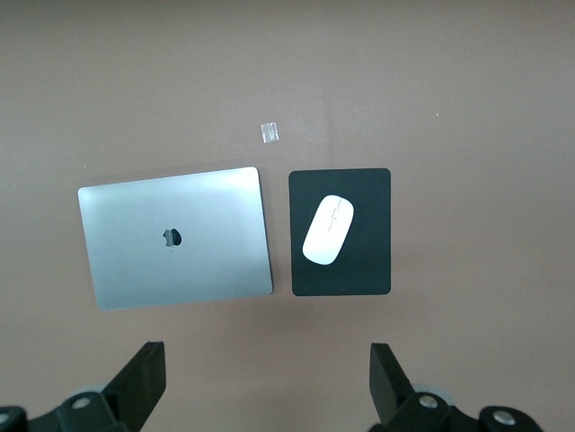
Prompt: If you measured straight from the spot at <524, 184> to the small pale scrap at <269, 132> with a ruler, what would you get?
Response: roughly 410mm

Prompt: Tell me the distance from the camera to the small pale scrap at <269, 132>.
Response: Roughly 554mm.

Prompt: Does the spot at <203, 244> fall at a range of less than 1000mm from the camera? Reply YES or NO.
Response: YES

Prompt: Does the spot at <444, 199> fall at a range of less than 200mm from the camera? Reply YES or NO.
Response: NO

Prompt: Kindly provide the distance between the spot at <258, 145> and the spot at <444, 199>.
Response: About 309mm.

